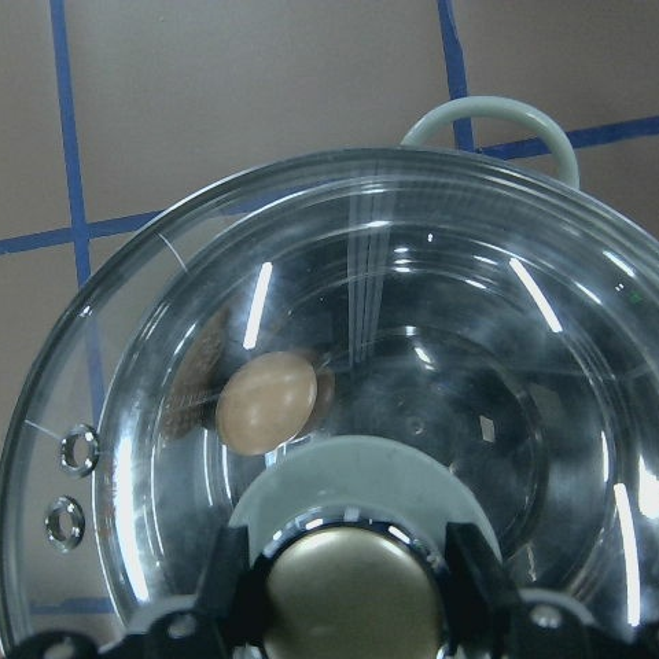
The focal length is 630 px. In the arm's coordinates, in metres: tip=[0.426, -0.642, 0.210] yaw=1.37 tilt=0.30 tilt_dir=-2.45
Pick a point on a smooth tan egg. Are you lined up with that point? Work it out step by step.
Smooth tan egg: at (269, 398)
Going straight down, the gripper lands at: (346, 564)
Offset right in the picture ≈ -0.057 m
Offset up in the picture ≈ 0.039 m
Picture right, in the arm's axes = (cos(yaw), sin(yaw)) = (cos(1.37), sin(1.37)) = (0.199, 0.980)
Picture up, in the arm's axes = (-sin(yaw), cos(yaw)) = (-0.980, 0.199)
Move = offset right * picture right + offset up * picture up = -0.057 * (0.199, 0.980) + 0.039 * (-0.980, 0.199) = (-0.050, -0.048) m
New position = tip + move = (0.426, -0.642) + (-0.050, -0.048) = (0.376, -0.690) m
Length of the move = sqrt((-0.050)^2 + (-0.048)^2) = 0.069 m
Lined up (within 0.02 m)? 0.069 >= 0.02, so no
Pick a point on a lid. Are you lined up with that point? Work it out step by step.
Lid: at (449, 305)
Going straight down, the gripper lands at: (346, 564)
Offset right in the picture ≈ 0.028 m
Offset up in the picture ≈ 0.078 m
Picture right, in the arm's axes = (cos(yaw), sin(yaw)) = (cos(1.37), sin(1.37)) = (0.199, 0.980)
Picture up, in the arm's axes = (-sin(yaw), cos(yaw)) = (-0.980, 0.199)
Move = offset right * picture right + offset up * picture up = 0.028 * (0.199, 0.980) + 0.078 * (-0.980, 0.199) = (-0.071, 0.043) m
New position = tip + move = (0.426, -0.642) + (-0.071, 0.043) = (0.355, -0.599) m
Length of the move = sqrt((-0.071)^2 + 0.043^2) = 0.083 m
Lined up (within 0.02 m)? 0.083 >= 0.02, so no
